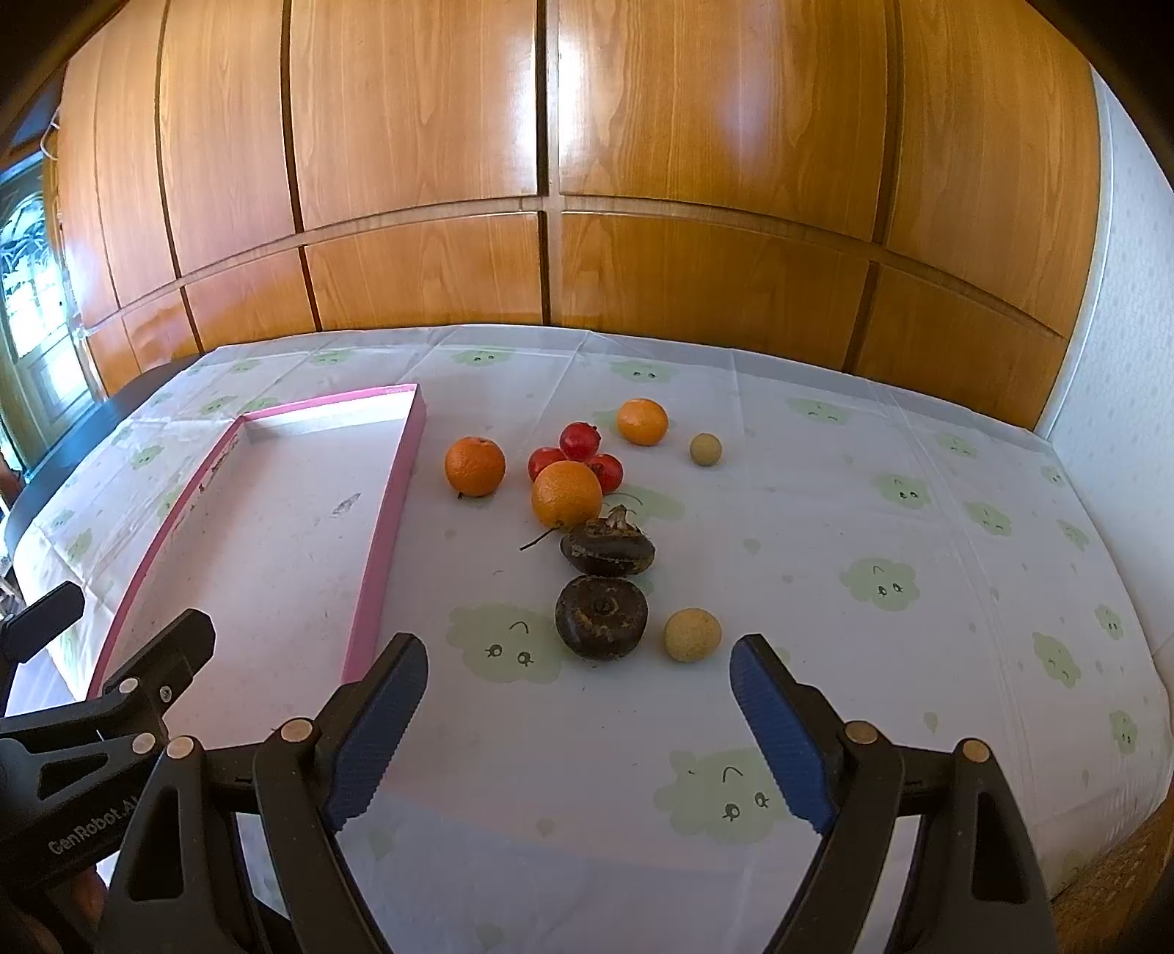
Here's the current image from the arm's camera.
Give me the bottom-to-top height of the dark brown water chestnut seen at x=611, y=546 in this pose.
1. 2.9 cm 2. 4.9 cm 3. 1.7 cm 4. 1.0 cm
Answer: 1.
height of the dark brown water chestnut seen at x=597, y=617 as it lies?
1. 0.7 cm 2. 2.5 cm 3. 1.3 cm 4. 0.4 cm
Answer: 2.
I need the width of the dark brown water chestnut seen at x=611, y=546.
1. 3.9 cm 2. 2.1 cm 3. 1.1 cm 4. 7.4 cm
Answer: 1.
